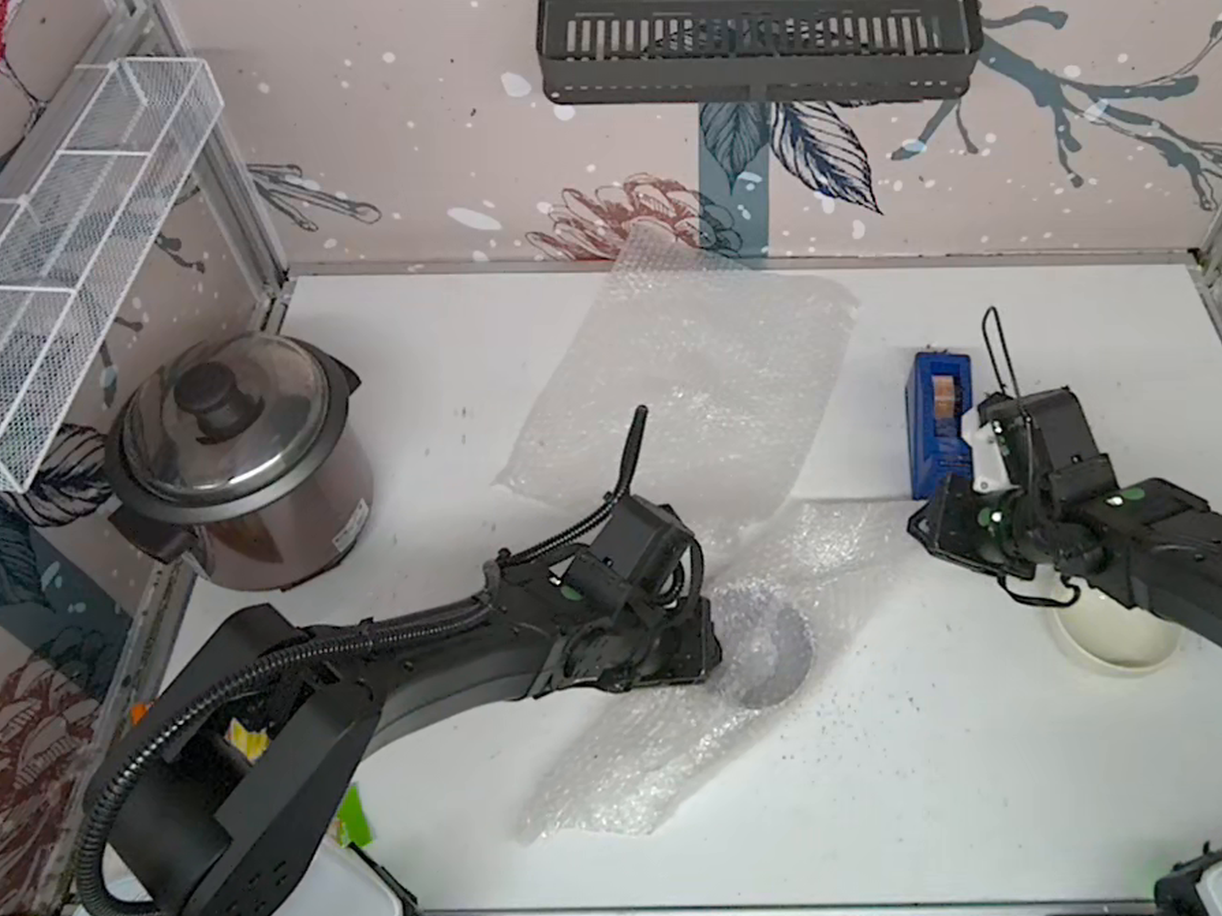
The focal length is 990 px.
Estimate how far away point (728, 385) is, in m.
1.12
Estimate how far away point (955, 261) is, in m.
1.29
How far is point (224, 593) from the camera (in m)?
0.94
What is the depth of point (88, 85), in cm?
89.5
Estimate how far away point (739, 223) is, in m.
1.25
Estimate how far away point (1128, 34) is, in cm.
105.3
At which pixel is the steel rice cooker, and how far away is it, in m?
(239, 458), 0.856 m
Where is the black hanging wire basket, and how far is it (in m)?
(660, 36), 1.083 m
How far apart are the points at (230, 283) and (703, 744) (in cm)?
82.6
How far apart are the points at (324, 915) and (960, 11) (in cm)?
88.2
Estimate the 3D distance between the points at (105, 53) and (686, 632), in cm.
75.6
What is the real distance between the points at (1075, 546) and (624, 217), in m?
0.74
